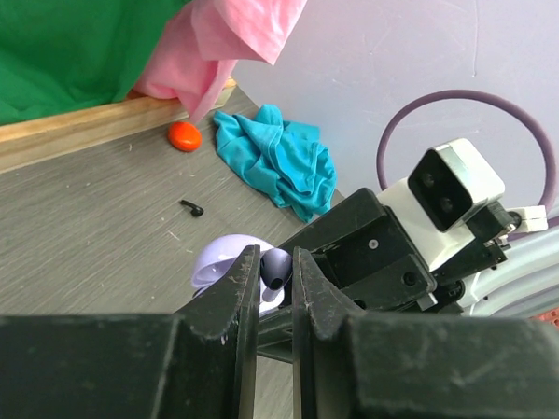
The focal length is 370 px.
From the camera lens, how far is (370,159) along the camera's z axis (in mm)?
735

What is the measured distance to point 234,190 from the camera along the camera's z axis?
0.55 m

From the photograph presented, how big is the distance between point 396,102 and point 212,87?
1.272 ft

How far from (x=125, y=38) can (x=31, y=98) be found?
0.438 ft

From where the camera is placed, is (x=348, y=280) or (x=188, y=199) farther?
(x=188, y=199)

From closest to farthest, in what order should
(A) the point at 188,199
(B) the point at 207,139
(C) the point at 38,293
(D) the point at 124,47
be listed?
(C) the point at 38,293, (D) the point at 124,47, (A) the point at 188,199, (B) the point at 207,139

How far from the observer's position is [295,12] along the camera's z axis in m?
0.31

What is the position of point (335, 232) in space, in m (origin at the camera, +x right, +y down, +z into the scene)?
(0.033, 0.014, 0.217)

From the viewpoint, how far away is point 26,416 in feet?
0.09

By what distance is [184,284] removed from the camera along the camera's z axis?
0.41 metres

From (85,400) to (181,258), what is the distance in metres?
0.41

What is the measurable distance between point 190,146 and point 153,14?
0.702ft

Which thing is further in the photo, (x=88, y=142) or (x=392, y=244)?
(x=88, y=142)

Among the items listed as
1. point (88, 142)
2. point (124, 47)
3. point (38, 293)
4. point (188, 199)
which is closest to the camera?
point (38, 293)

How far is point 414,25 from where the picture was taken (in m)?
0.61

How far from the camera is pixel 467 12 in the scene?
57.3 cm

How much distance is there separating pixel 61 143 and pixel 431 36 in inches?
22.61

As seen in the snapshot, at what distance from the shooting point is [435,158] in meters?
0.20

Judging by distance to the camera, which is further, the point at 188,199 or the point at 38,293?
the point at 188,199

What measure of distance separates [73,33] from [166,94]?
0.13m

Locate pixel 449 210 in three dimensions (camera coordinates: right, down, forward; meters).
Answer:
(0.096, 0.001, 0.205)

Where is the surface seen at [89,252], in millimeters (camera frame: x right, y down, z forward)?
(-192, 43, 365)

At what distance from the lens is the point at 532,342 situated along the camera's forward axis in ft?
0.11
